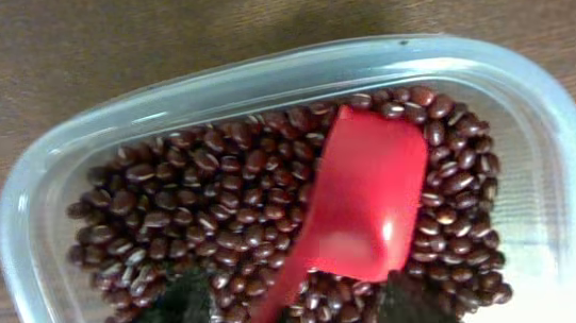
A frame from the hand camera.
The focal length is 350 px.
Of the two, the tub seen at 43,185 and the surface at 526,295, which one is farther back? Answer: the surface at 526,295
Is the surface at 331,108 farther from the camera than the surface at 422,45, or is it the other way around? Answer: the surface at 331,108
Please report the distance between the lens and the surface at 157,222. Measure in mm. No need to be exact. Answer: 113 mm
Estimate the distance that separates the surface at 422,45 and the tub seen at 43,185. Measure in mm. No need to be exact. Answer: 107 mm
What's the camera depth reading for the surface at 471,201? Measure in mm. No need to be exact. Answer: 113 mm
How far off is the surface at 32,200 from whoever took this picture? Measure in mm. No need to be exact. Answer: 98 mm
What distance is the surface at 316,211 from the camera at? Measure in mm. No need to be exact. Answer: 109 mm
